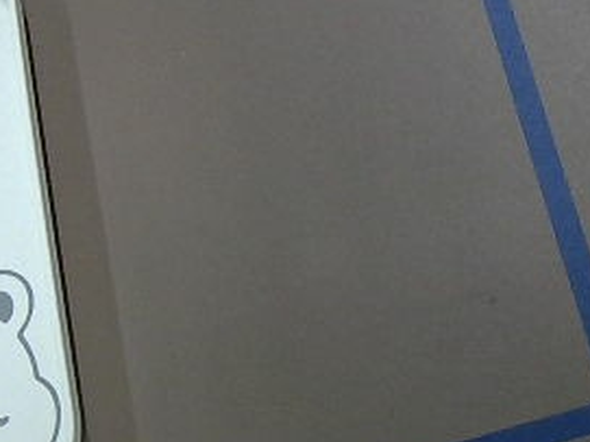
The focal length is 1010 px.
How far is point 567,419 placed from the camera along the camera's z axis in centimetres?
33.9

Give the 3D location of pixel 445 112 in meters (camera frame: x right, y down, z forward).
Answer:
(0.059, -0.042, 0.393)

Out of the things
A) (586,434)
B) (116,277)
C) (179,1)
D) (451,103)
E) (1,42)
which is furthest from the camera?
(1,42)

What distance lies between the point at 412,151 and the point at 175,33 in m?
0.128

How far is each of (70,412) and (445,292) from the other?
157 mm

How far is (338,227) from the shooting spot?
0.395 m

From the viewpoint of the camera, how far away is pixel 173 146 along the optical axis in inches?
17.13

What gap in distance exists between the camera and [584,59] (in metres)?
0.379

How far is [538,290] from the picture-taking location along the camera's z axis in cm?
35.7

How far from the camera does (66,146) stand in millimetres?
457

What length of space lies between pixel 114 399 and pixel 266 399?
6.6cm

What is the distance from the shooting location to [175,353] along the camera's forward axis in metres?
0.404

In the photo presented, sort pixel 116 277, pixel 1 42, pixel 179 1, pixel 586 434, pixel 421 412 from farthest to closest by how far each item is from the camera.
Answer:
pixel 1 42, pixel 179 1, pixel 116 277, pixel 421 412, pixel 586 434

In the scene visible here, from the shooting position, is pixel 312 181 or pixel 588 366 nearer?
pixel 588 366

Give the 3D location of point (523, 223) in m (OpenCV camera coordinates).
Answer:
(0.084, 0.001, 0.367)

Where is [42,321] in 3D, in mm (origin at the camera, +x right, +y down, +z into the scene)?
(-106, 42, 430)

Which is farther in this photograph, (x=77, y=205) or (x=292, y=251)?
(x=77, y=205)

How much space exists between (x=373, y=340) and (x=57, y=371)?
0.135 m

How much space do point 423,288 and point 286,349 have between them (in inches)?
2.29

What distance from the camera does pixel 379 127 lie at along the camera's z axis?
401 millimetres

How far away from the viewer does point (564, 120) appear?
0.374 m

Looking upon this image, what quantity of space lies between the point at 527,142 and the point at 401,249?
0.204 feet

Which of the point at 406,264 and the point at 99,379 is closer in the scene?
the point at 406,264
